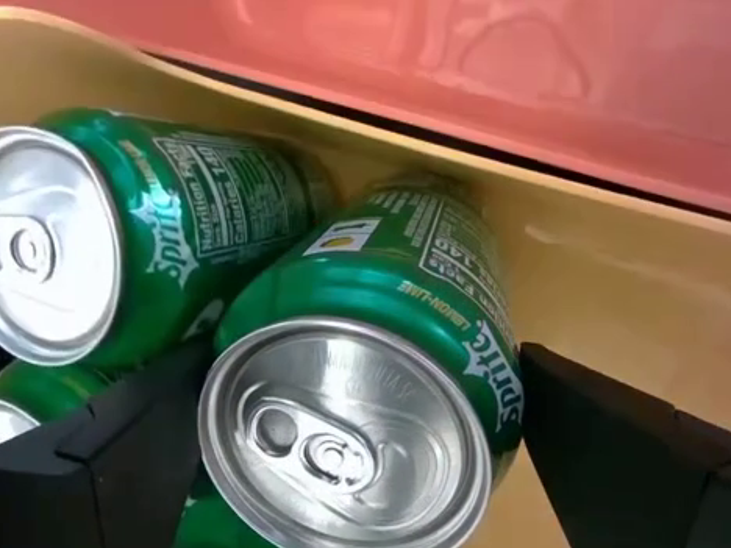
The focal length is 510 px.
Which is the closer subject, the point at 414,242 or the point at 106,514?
the point at 106,514

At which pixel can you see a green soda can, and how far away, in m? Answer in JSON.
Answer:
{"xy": [350, 409], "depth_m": 0.086}

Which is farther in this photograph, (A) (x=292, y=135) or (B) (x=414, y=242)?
(A) (x=292, y=135)

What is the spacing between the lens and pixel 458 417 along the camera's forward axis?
0.082 meters

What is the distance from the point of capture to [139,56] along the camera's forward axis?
0.124 m

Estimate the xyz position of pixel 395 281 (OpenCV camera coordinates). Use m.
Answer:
(0.005, 0.001, 0.087)

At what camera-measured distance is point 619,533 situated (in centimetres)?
7.7

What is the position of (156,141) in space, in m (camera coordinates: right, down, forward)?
(-0.048, -0.031, 0.112)

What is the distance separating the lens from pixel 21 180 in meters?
0.103

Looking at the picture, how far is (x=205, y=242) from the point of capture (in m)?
0.113

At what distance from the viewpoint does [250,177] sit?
136mm

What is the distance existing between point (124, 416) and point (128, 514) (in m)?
0.013

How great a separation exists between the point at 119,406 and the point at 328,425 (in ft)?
0.112

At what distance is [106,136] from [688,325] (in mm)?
187

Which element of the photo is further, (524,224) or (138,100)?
(524,224)

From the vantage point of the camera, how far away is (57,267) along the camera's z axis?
0.104 meters

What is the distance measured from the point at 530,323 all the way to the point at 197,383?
14.0 cm

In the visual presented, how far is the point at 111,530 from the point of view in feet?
0.201
